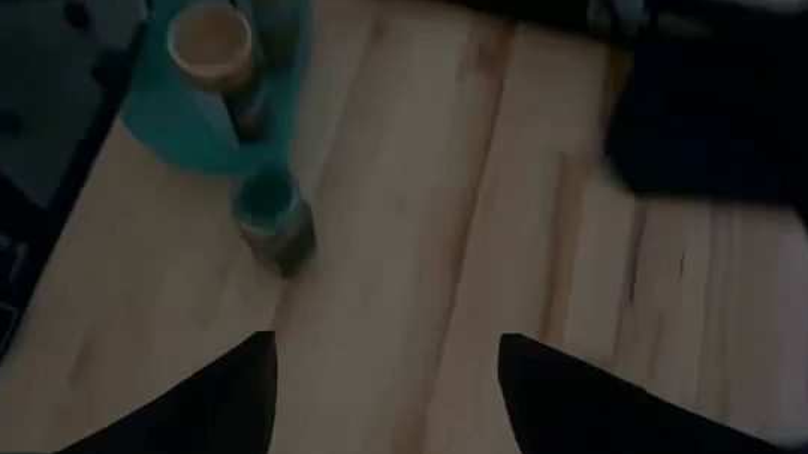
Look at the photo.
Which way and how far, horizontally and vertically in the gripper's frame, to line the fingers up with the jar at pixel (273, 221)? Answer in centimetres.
Left by 6.0 centimetres, down by 2.4 centimetres.
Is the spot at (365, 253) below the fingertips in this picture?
No.
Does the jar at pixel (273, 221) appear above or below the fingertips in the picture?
Above.
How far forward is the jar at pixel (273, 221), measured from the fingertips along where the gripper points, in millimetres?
203 millimetres.
